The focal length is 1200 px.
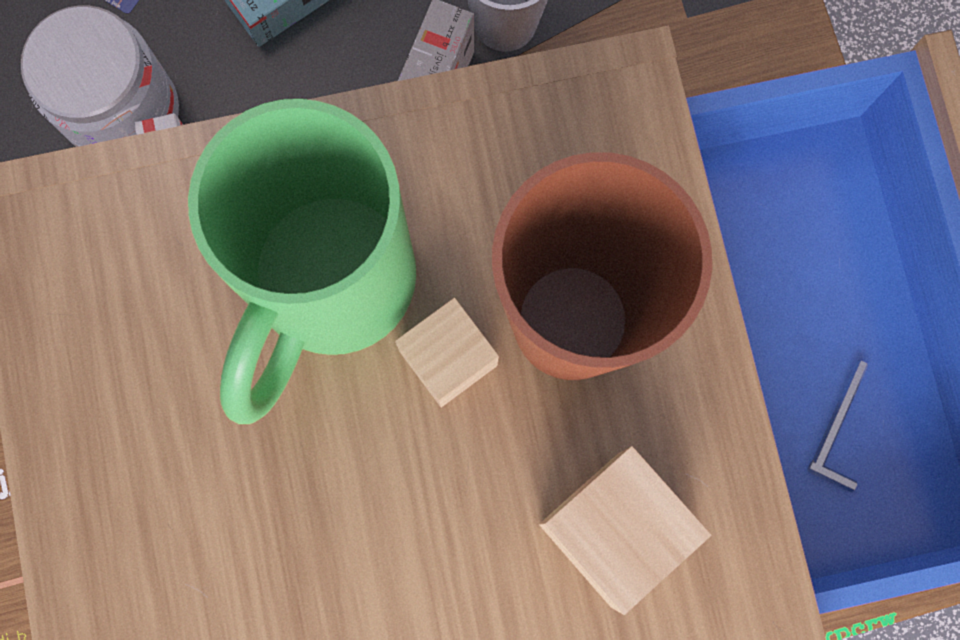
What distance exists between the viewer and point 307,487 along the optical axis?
465 mm

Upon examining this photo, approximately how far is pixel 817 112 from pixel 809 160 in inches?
1.08

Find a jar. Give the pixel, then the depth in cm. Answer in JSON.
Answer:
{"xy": [94, 75], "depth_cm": 78.1}

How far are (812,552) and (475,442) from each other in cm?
18.2

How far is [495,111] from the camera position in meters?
0.49

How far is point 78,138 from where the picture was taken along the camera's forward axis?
81.4cm

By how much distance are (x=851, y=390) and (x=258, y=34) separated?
0.52m

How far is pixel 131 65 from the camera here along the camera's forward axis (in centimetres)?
78.3

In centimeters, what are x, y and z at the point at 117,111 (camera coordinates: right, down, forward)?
(-23.8, -13.7, 78.9)

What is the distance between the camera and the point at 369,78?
2.911 ft

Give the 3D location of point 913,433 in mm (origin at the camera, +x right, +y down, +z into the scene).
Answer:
(201, 53, 558)

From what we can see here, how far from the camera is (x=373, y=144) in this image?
1.229 feet

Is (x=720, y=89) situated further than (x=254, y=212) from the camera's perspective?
Yes

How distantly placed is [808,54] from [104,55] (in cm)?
50.2

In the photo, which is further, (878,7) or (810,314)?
(878,7)

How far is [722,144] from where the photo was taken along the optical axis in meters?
0.58

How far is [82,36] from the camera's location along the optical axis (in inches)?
30.94

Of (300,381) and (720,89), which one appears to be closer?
(300,381)

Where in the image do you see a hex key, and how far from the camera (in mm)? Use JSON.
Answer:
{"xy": [834, 430], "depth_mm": 553}
